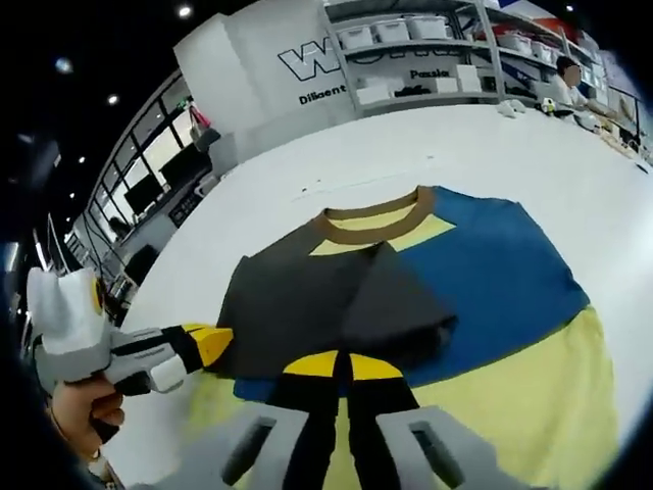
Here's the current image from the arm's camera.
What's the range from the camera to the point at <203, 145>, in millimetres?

I'd say 1817 mm.

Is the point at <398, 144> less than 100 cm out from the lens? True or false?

True

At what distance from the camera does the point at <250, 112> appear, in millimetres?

Roughly 1864 mm.

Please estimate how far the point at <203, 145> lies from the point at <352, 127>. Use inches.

About 81.8 in apart.

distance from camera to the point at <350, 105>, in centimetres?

Close to 199.7 cm.

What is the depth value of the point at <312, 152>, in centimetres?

Approximately 54.5 cm.

